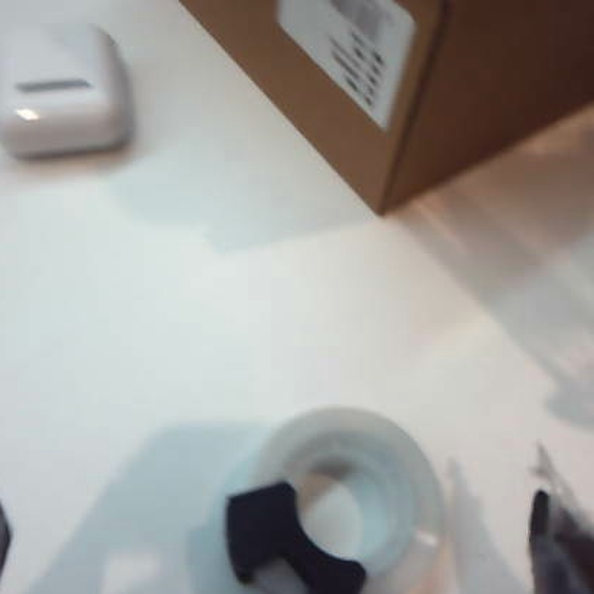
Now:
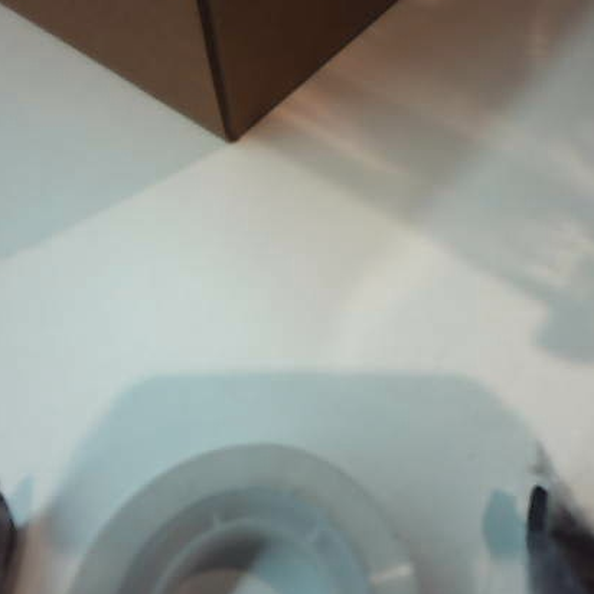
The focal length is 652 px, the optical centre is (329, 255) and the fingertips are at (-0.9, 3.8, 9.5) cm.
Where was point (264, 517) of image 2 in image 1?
[363, 452]
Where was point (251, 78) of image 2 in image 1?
[406, 182]
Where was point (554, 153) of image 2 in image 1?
[590, 286]
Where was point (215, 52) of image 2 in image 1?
[393, 166]
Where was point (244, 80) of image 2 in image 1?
[403, 183]
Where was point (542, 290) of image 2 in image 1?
[560, 373]
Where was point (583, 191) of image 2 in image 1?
out of view
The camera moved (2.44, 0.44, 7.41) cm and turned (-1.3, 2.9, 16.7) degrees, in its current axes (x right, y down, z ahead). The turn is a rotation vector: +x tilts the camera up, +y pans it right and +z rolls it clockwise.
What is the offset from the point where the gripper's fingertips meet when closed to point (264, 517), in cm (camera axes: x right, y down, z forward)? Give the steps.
Match in image 1: (363, 452)
Lens distortion: small
Without the rotation = (363, 452) rotated by (1.3, -2.9, -16.7) degrees = (383, 422)
Shift in x = 383 - 264 = 119 px
Pixels from centre = 383 - 329 = 54 px
Depth = (focal length * move right - pixels from centre * move ahead) / shift = (652 * 2.44 - 54 * 7.41) / 119 = (1590.88 - 400.14) / 119 = 1190.74 / 119 = 10.0 cm
Right of the camera = (x - centre x) * depth / focal length = (264 - 329) * 10.0 / 652 = -1.0 cm
Down from the camera = (y - centre y) * depth / focal length = (517 - 255) * 10.0 / 652 = 4.0 cm
Offset = (right, down, depth) - fingertips = (-1.0, 4.0, 10.0) - (-0.9, 3.8, 9.5) = (-0.1, 0.2, 0.5) cm
Between the fingers? yes
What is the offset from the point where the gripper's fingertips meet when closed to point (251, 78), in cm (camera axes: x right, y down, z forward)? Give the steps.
Match in image 1: (406, 182)
Lens distortion: small
Without the rotation = (406, 182) rotated by (1.3, -2.9, -16.7) degrees = (347, 153)
Shift in x = 347 - 251 = 96 px
Pixels from centre = 347 - 329 = 18 px
Depth = (focal length * move right - pixels from centre * move ahead) / shift = (652 * 2.44 - 18 * 7.41) / 96 = (1590.88 - 133.38) / 96 = 1457.5 / 96 = 15.2 cm
Right of the camera = (x - centre x) * depth / focal length = (251 - 329) * 15.2 / 652 = -1.8 cm
Down from the camera = (y - centre y) * depth / focal length = (78 - 255) * 15.2 / 652 = -4.1 cm
Offset = (right, down, depth) - fingertips = (-1.8, -4.1, 15.2) - (-0.9, 3.8, 9.5) = (-0.9, -7.9, 5.7) cm
Between the fingers? no
